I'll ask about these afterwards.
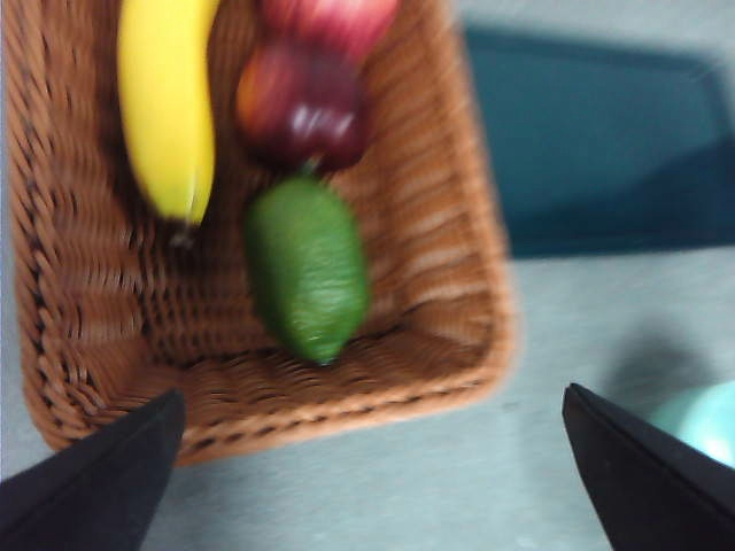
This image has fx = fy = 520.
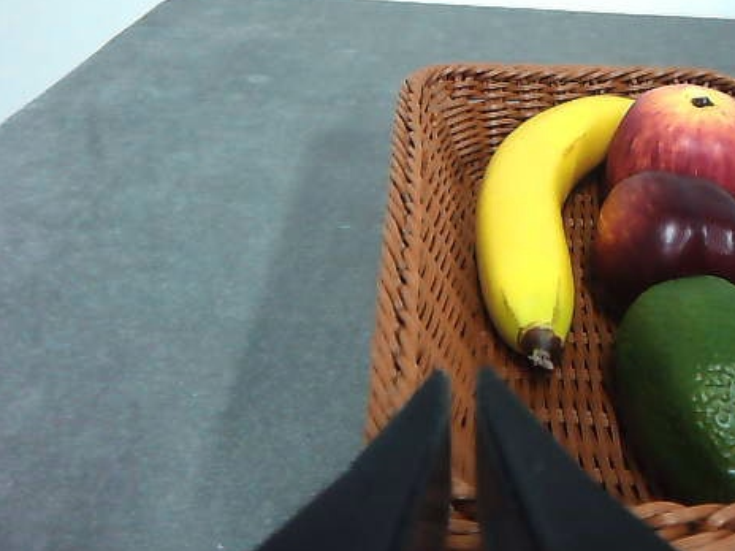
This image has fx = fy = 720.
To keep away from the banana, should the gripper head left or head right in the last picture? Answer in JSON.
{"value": "left"}
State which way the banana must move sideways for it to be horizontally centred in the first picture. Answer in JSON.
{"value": "right"}
